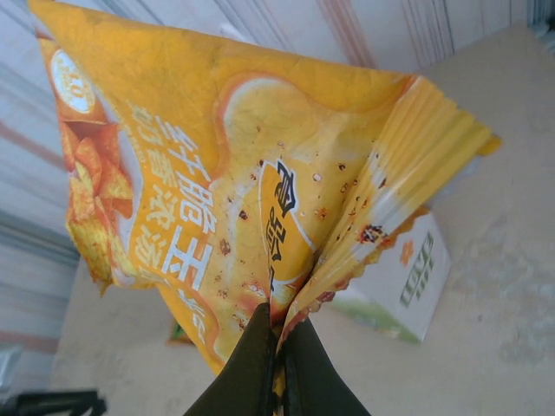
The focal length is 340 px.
[request] Find the distance between the spot at (79, 123) and the spot at (301, 164). (Unit: inches) No need to be exact. Digits only.
[reply] 3
[request] Depth estimate for the spot at (59, 381), please. (Unit: inches) No need to be exact. Digits only.
[reply] 29
[request] distance from camera to the spot at (213, 126), in inches? No need to be exact. Digits only.
[reply] 3
[request] Tell me how far it is between the spot at (389, 121) and the spot at (13, 206). (Unit: inches) No need to be exact. Digits only.
[reply] 39
